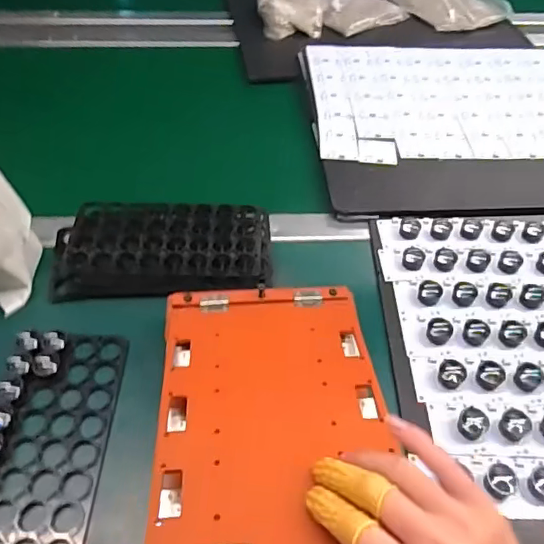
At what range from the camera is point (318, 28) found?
86.2 centimetres

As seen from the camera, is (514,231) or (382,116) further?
(382,116)

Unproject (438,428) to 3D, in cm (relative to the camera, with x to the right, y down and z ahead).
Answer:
(13.8, 12.9, 44.5)

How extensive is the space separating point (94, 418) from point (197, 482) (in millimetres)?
149

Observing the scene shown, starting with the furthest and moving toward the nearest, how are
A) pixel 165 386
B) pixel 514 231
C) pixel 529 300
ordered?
1. pixel 514 231
2. pixel 529 300
3. pixel 165 386

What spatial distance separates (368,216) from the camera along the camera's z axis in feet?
1.950

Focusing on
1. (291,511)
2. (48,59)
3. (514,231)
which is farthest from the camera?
(48,59)

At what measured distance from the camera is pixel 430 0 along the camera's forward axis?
905 mm

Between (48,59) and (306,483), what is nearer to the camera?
(306,483)

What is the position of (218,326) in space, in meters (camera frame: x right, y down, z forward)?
(-0.045, 0.046, 0.451)

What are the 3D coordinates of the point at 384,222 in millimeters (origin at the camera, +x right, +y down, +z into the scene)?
(125, -56, 591)

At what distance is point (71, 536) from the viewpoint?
0.384 meters

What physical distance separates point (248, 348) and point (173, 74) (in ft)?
1.939

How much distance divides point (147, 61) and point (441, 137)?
0.502m

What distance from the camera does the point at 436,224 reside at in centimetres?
58.5

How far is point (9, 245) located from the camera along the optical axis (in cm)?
49.4

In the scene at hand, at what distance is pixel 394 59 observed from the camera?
2.627 feet

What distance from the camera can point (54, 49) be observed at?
2.836 feet

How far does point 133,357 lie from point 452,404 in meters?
0.283

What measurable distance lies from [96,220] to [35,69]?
0.472 metres

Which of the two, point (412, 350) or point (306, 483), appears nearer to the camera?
point (306, 483)

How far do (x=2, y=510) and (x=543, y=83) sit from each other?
0.842 metres

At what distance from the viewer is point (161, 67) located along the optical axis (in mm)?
864
